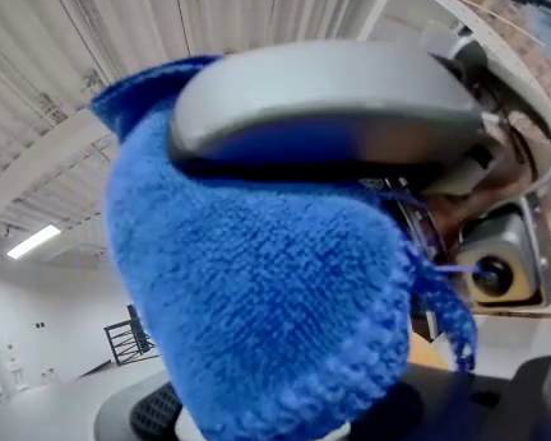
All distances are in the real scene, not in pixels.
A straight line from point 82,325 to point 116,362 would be 1.33 m long.
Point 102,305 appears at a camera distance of 2.99 m.
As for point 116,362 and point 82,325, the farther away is point 82,325.
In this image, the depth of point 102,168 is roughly 1.89 m.
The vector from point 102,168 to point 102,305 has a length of 3.21 m.
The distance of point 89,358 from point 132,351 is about 1.06 m.
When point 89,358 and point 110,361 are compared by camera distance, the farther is point 110,361.
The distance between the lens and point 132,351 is 2.35 m.
